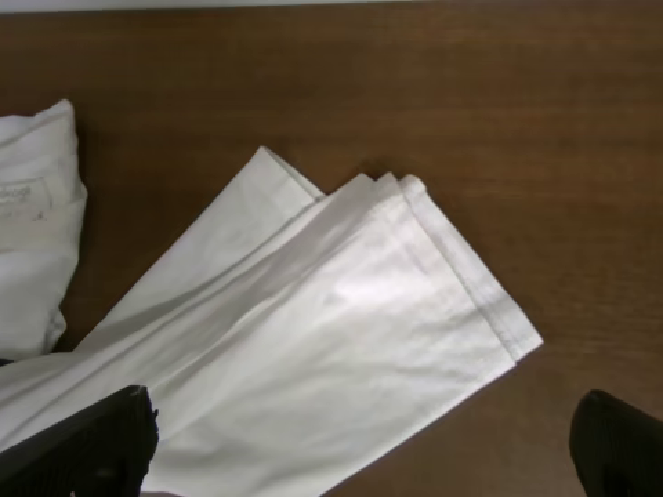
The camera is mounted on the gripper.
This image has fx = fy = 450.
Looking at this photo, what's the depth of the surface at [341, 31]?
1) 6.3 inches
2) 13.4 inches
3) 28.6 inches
2)
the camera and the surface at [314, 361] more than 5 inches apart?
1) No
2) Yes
2)
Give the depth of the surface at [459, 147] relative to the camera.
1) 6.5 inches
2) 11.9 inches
2)
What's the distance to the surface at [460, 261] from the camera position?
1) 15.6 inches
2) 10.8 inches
2)
